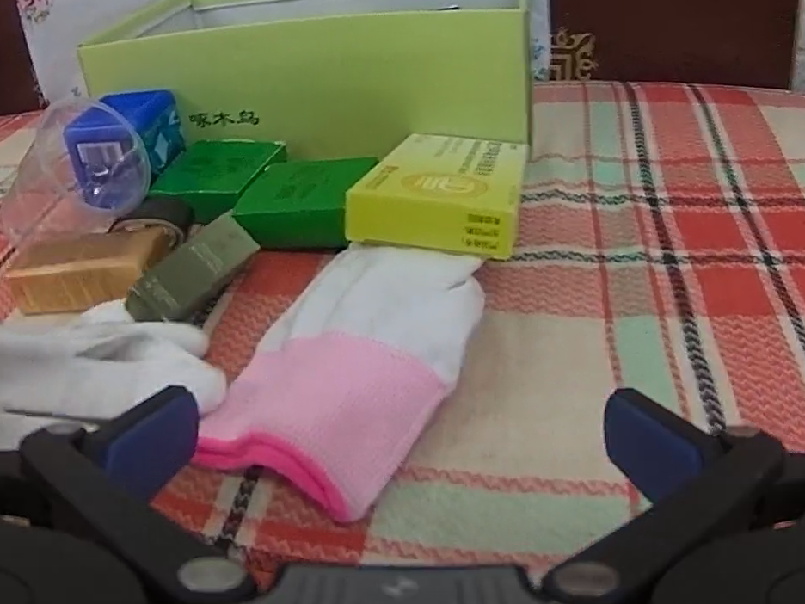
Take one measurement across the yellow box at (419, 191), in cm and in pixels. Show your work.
Physical span ≈ 6.8 cm
Edge pixels: (354, 184), (520, 203)
Apparent span = sqrt((520 - 354)^2 + (203 - 184)^2) = 167 px
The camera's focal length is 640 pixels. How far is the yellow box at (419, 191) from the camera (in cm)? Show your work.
Depth = focal length * physical span / apparent span = 640 * 6.8 / 167 = 26.1 cm
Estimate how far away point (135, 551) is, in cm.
5.9
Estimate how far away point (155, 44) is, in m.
0.352
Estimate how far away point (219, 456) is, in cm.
18.9
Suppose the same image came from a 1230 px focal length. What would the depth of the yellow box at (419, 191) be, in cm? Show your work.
Depth = focal length * physical span / apparent span = 1230 * 6.8 / 167 = 50.1 cm
